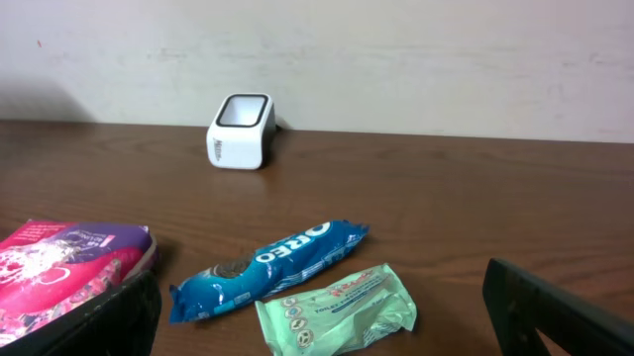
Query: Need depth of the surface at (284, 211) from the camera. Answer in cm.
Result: About 40.7cm.
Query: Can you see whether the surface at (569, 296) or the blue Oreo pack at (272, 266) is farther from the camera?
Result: The blue Oreo pack at (272, 266).
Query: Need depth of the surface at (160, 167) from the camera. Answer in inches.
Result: About 20.3in.
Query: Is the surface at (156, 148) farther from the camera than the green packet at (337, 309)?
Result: Yep.
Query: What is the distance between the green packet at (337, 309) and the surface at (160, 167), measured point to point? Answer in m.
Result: About 0.397m.
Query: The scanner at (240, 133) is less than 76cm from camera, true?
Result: Yep.
